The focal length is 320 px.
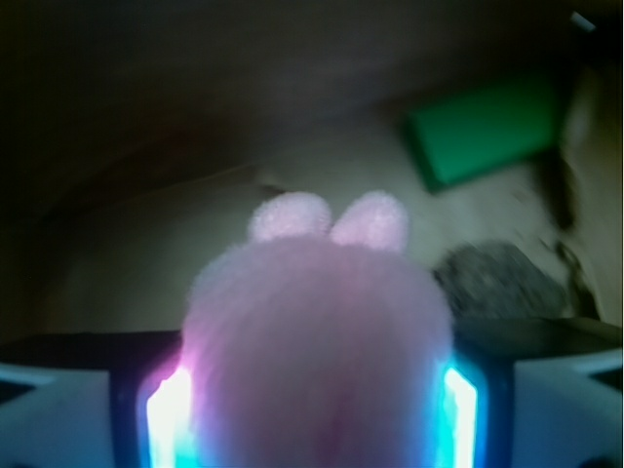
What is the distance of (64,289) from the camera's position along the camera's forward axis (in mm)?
148

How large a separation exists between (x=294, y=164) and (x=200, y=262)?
0.06 metres

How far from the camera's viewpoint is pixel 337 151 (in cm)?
14.9

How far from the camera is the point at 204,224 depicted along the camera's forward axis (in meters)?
0.15

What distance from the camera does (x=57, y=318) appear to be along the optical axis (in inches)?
5.73

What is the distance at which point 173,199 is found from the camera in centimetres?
15.2

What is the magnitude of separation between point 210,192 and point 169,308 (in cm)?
5.6

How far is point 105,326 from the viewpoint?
142 mm

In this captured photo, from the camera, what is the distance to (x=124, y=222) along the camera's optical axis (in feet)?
0.50

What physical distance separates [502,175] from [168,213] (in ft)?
0.51

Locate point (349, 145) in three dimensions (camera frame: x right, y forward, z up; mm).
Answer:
(25, 149, 43)

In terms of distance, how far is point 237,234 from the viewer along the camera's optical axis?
0.15 meters

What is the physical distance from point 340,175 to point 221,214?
5.7 cm

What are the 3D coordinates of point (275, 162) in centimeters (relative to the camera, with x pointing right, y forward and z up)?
(-1.0, 15.1, 3.6)

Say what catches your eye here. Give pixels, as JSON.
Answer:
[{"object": "pink bunny", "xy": [318, 340]}]
